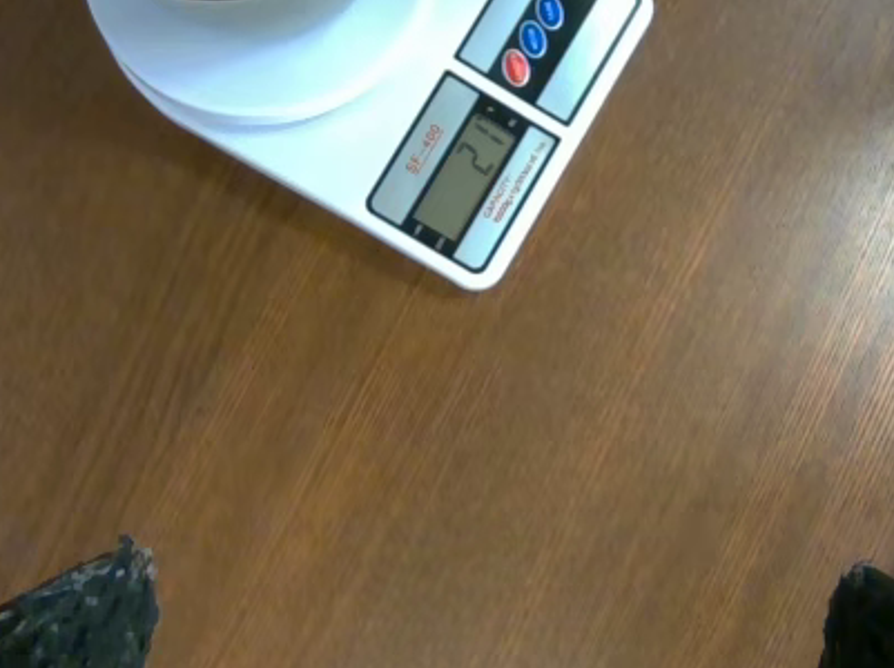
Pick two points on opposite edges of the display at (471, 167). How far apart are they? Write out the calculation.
Physical size ≈ 5.1 cm
Edges: (434, 230), (496, 125)
Apparent size = √((496 − 434)² + (230 − 125)²) = 122 px
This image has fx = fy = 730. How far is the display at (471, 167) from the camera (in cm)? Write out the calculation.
Depth = focal length × physical size / apparent size = 730 × 5.1 / 122 = 30.5 cm
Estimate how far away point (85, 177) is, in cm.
31.8
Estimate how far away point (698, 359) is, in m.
0.309
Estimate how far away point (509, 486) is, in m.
0.304
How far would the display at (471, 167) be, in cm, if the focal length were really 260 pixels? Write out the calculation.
Depth = focal length × physical size / apparent size = 260 × 5.1 / 122 = 10.9 cm
